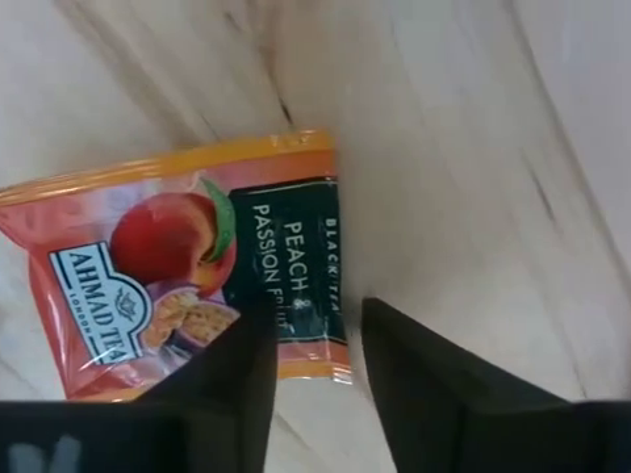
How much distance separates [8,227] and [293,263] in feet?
0.190

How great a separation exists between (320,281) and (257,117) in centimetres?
3.7

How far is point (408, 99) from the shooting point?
0.277ft

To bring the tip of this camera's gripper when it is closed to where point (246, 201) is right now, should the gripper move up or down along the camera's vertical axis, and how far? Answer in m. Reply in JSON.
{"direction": "up", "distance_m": 0.026}

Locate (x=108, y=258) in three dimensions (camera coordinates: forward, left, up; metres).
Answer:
(0.084, 0.043, -0.004)

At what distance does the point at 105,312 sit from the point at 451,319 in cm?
7.9

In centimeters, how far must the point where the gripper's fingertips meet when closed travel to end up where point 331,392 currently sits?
2.1

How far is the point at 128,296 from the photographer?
89mm

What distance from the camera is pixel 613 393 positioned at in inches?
4.52

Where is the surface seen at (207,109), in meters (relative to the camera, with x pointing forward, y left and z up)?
(0.082, 0.021, 0.025)

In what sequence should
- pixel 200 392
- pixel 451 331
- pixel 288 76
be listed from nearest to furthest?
pixel 200 392 < pixel 288 76 < pixel 451 331

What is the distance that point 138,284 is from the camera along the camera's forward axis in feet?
0.288

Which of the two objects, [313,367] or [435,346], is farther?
[313,367]

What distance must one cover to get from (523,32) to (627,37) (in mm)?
19

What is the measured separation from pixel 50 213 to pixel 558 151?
102mm

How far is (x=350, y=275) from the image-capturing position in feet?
0.320

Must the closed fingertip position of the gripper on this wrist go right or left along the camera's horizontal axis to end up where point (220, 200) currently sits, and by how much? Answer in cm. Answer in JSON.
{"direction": "left", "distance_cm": 2.0}

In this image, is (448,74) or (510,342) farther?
(510,342)

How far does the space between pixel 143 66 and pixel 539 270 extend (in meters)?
0.094

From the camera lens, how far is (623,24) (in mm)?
82

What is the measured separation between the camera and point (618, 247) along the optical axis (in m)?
0.099

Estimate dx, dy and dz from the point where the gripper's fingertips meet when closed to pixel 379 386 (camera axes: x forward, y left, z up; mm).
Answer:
(-16, -12, -13)

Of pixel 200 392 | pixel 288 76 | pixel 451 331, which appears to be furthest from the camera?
pixel 451 331

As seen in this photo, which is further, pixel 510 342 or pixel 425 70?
pixel 510 342

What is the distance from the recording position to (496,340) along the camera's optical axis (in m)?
0.107

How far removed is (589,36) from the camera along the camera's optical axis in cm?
8.3

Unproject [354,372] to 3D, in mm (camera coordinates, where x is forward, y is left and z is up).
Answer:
(108, -10, -34)
